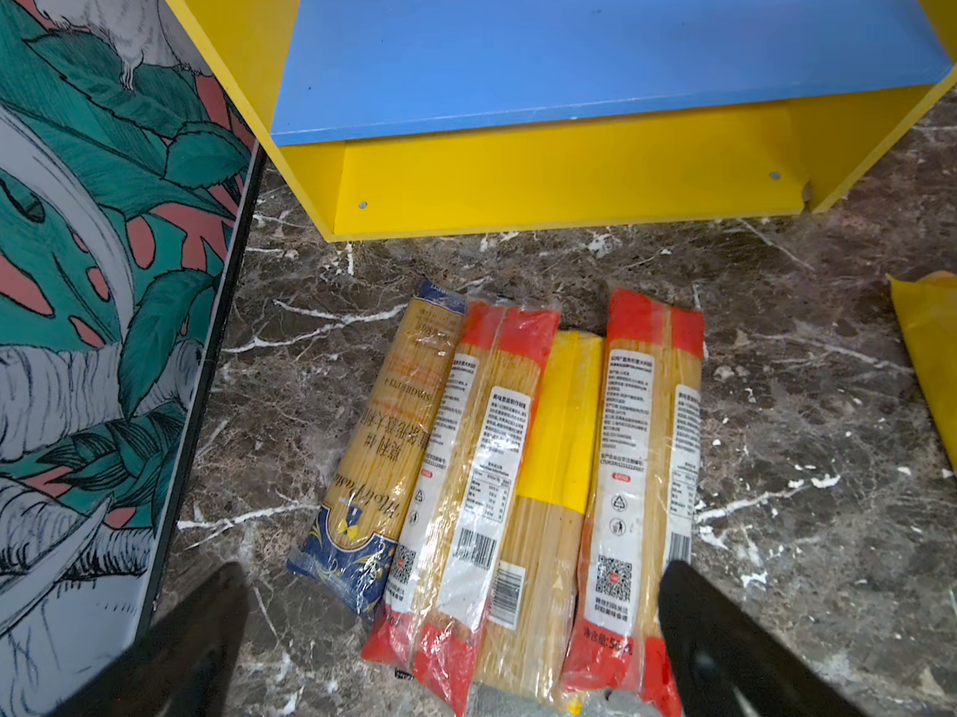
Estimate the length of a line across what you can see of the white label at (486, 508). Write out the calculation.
Physical size ≈ 3.4 cm
Edges: (462, 502), (507, 514)
Size in the image = √((507 - 462)² + (514 - 502)²) = 47 px
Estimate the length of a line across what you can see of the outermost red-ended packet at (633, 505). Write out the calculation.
Physical size ≈ 7.6 cm
Edges: (591, 500), (693, 513)
Size in the image = √((693 - 591)² + (513 - 500)²) = 103 px
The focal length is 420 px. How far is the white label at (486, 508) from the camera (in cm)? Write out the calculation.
Depth = focal length · physical size / size in the image = 420 · 3.4 / 47 = 30.4 cm
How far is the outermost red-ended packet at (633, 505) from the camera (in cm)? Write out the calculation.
Depth = focal length · physical size / size in the image = 420 · 7.6 / 103 = 31.0 cm
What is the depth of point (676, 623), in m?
0.089
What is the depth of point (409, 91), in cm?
33.6
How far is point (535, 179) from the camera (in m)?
0.455
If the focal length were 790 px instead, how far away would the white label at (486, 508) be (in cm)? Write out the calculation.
Depth = focal length · physical size / size in the image = 790 · 3.4 / 47 = 57.1 cm
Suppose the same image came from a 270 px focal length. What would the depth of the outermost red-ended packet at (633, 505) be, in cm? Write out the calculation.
Depth = focal length · physical size / size in the image = 270 · 7.6 / 103 = 19.9 cm
